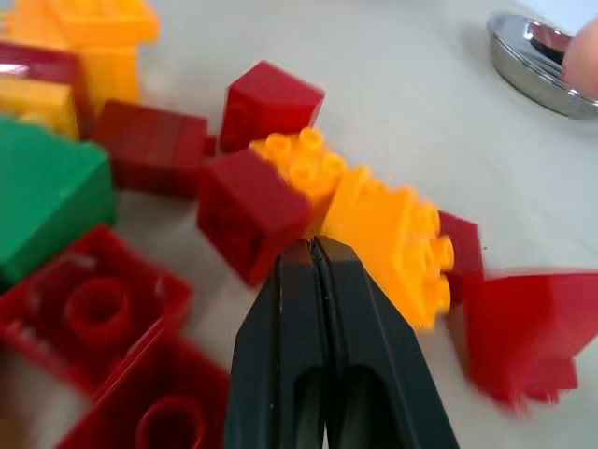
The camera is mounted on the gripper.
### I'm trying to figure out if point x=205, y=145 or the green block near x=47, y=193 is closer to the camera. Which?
The green block near x=47, y=193

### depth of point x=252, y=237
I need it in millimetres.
111mm

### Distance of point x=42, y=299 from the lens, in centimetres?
9.1cm

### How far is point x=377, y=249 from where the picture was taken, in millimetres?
117mm

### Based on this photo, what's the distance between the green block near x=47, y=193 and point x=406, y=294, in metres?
0.105m

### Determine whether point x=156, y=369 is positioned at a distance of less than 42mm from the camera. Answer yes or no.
No

